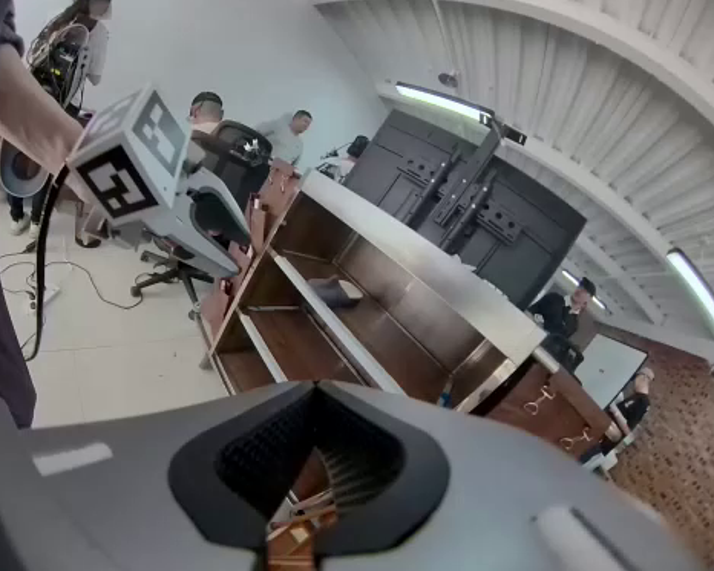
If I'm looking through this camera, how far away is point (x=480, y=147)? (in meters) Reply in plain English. In camera coordinates, point (x=480, y=147) has a depth of 0.933 m.
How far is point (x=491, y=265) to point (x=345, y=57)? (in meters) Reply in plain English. The distance of point (x=491, y=265) from point (x=345, y=57) is about 3.101 m.
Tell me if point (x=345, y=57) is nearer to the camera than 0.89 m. no
